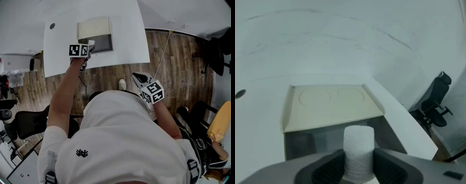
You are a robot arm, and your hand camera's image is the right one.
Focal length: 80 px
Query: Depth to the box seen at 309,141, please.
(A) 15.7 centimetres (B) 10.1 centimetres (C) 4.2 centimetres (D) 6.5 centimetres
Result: (A) 15.7 centimetres
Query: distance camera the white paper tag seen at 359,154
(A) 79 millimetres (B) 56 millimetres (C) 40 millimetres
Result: (A) 79 millimetres
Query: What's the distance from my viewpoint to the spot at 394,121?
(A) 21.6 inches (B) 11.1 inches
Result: (B) 11.1 inches
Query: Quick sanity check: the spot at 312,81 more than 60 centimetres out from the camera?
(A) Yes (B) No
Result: (B) No
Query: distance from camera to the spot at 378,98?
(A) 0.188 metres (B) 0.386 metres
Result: (B) 0.386 metres
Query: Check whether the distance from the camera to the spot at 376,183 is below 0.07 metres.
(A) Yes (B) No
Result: (B) No
